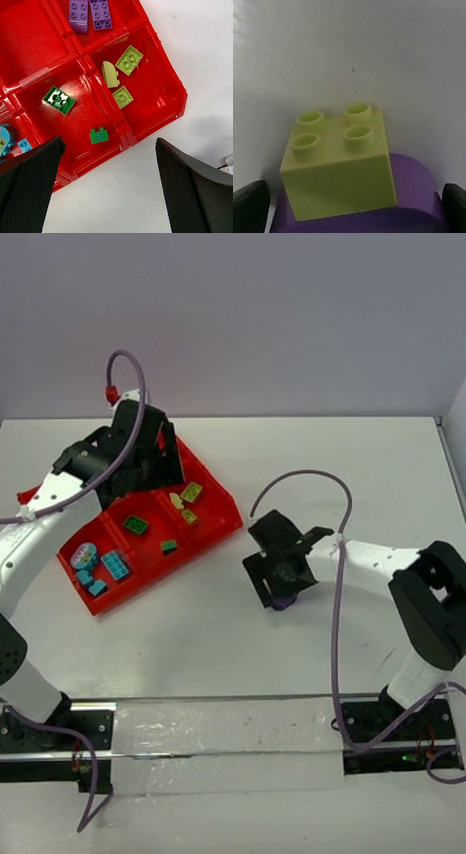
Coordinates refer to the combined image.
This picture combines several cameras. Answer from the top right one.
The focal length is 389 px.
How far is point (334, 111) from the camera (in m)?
0.136
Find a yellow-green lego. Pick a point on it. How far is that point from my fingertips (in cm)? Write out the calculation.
Where the fingertips would meet: at (353, 191), depth: about 14.9 cm
Yellow-green lego: at (338, 160), depth: about 11.0 cm
Forward = object depth - fingertip depth = 11.0 - 14.9 = -3.9 cm
Right of the fingertips: about -0.3 cm
Down from the fingertips: about -1.4 cm
Straight-line distance = sqrt(forward^2 + right^2 + down^2) = sqrt((-3.9)^2 + (-0.3)^2 + (-1.4)^2) = 4.2 cm
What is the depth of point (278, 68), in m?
0.128
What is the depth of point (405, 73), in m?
0.130
